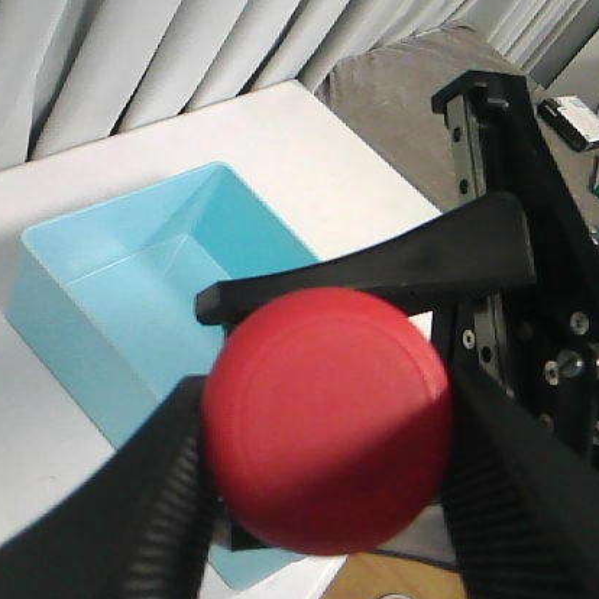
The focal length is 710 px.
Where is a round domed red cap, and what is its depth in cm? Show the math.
Position in the image: (329, 404)
Edges: (327, 288), (327, 554)
Size in pixels = 554 - 288 = 266 px
Actual size ≈ 3.8 cm
Depth = focal length * actual size / size in pixels = 710 * 3.8 / 266 = 10.1 cm
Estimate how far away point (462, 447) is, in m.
0.10
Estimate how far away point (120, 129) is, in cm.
81.6
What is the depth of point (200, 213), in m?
0.74
